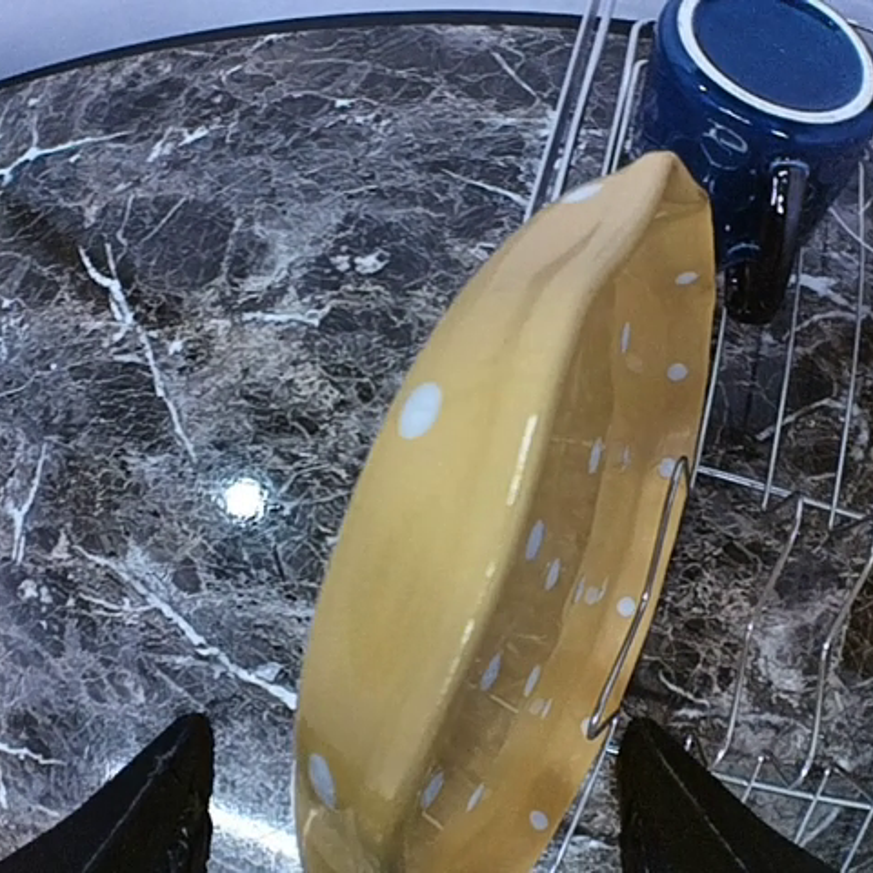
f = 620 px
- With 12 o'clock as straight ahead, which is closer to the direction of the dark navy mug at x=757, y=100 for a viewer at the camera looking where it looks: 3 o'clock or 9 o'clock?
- 3 o'clock.
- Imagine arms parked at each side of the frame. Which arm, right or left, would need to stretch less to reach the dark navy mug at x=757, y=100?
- Right.
